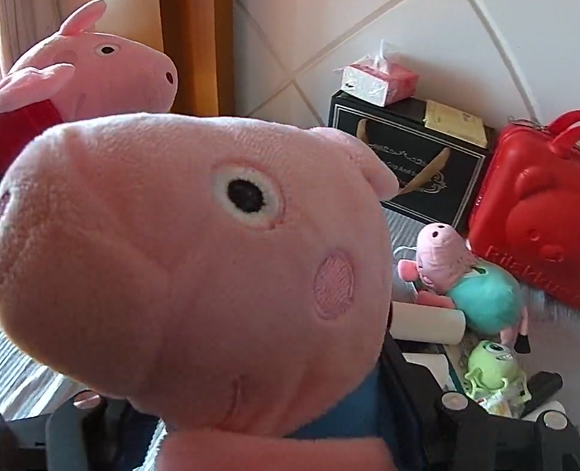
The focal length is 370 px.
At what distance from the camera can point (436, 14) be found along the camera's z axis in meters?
0.52

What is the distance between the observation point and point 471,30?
0.50 m

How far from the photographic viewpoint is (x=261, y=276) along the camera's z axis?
2.46 inches

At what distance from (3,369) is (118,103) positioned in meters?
0.45

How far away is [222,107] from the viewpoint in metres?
0.82

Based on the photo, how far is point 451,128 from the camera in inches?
20.35

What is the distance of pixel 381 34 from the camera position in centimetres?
60.4

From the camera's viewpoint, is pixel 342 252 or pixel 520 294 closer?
pixel 342 252

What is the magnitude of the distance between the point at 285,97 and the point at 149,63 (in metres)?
0.68

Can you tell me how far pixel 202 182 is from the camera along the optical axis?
0.06m

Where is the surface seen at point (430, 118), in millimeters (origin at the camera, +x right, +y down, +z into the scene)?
(223, -182, 530)

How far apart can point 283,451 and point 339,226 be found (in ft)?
0.15

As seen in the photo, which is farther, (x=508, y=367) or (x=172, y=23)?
(x=172, y=23)

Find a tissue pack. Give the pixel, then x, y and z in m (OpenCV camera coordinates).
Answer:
(379, 76), at (0.143, -0.247, 0.529)

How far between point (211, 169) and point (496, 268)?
0.46 m

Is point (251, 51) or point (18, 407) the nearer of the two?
point (18, 407)

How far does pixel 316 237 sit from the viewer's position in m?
0.07

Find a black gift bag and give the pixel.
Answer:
(406,165)

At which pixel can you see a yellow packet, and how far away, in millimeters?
(454, 123), 530 millimeters

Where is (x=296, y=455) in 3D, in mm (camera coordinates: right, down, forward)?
(2, 45, 66)
